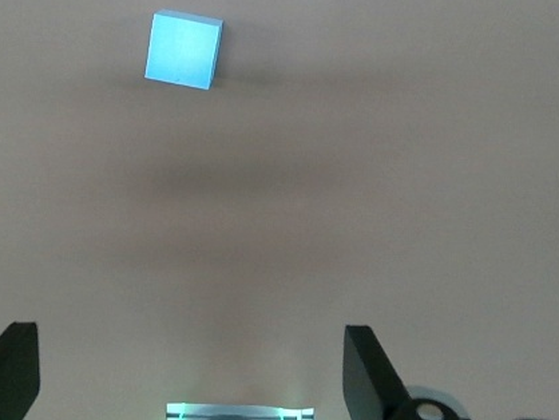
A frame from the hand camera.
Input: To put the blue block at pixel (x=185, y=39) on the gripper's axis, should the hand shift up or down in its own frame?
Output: up
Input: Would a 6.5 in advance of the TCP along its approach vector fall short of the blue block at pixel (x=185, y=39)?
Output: yep
